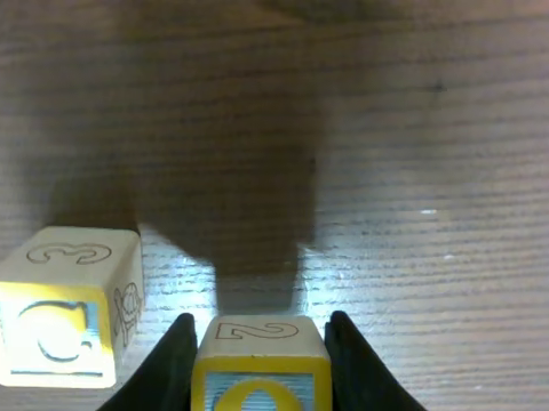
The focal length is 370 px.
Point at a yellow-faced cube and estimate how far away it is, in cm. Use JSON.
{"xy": [61, 295], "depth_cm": 8.2}
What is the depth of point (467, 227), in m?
0.113
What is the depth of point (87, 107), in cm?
9.8
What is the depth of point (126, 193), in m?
0.106
